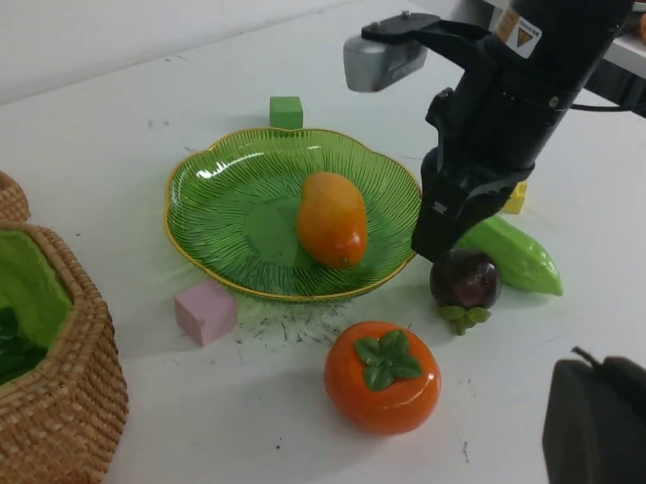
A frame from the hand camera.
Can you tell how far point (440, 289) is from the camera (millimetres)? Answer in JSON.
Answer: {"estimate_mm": 508}
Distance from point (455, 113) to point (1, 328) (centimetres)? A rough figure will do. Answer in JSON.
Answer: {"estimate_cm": 32}
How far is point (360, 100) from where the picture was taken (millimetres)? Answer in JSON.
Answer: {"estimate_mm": 812}
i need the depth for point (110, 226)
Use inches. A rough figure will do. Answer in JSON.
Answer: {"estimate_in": 23}
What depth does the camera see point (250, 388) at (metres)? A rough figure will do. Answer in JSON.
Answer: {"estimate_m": 0.47}
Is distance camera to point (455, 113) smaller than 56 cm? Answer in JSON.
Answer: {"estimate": true}
